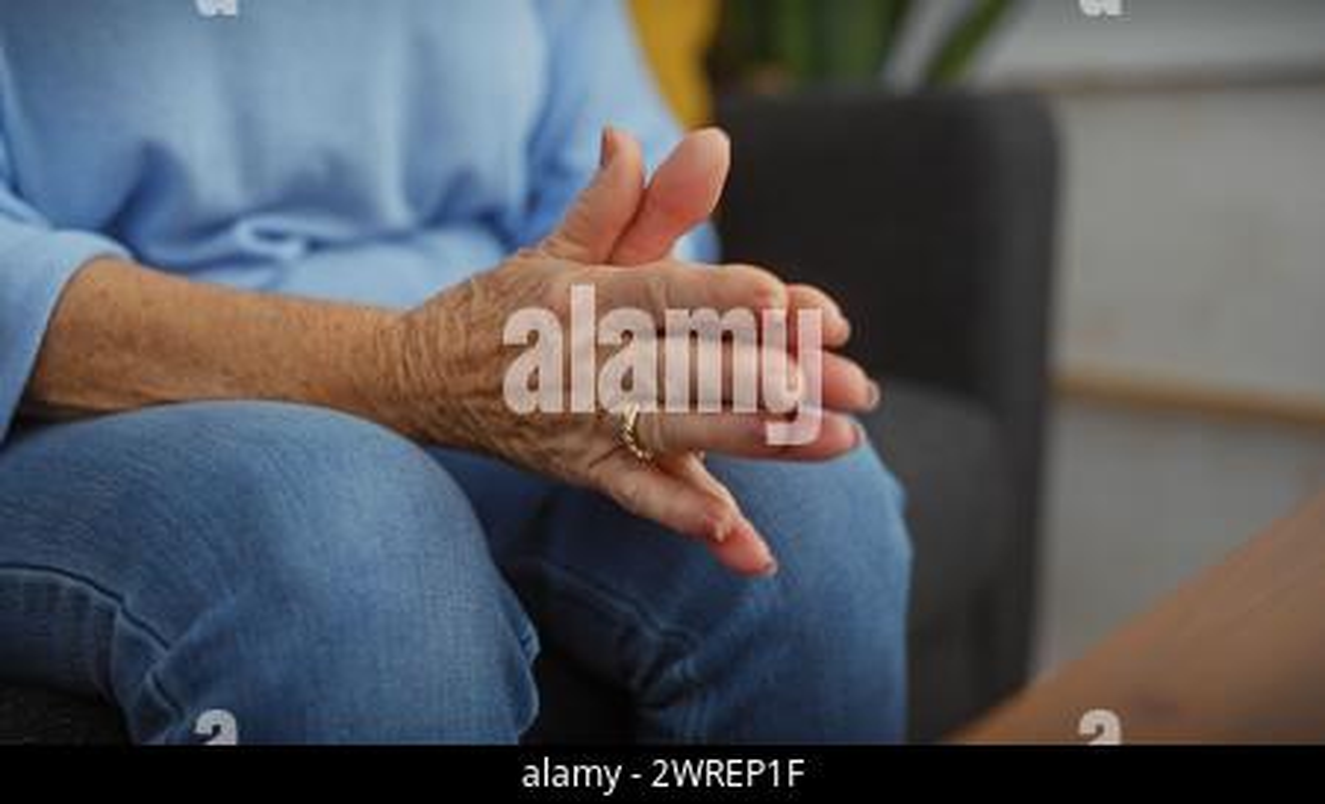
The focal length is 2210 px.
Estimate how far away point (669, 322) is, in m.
0.656
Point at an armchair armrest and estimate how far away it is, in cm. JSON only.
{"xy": [920, 269], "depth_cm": 116.5}
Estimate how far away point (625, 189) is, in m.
0.708
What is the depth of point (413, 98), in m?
0.829
